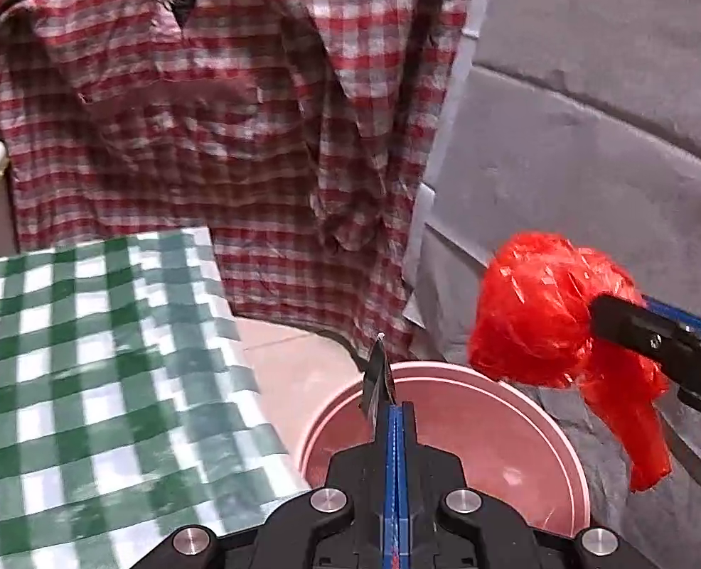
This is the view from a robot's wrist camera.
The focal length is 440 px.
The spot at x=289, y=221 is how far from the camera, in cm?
approx. 69 cm
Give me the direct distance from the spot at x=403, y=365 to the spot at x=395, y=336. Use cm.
approx. 23 cm
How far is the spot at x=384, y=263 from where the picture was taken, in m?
approx. 0.62 m
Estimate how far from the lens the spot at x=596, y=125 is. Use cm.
approx. 30 cm
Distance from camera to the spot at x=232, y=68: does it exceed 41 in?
no
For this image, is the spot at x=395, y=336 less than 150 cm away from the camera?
yes
